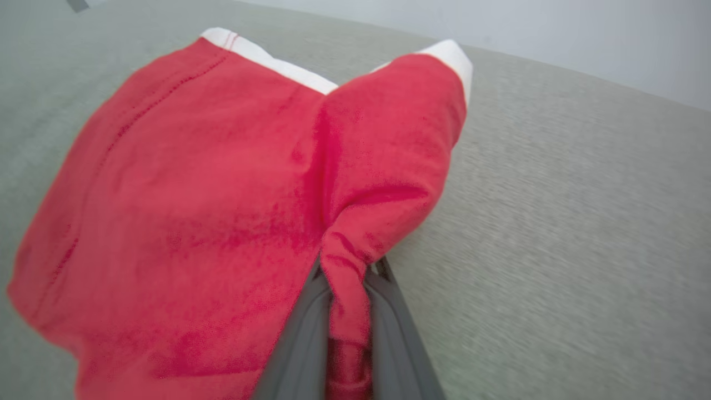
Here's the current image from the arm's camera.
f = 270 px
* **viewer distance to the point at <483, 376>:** 0.105 meters
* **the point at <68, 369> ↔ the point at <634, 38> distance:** 0.688 meters
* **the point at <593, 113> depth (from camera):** 0.190 meters
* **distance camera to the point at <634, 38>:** 0.358 meters
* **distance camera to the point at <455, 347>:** 0.111 meters
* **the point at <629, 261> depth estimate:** 0.125 meters
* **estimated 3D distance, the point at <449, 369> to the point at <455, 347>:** 0.009 meters
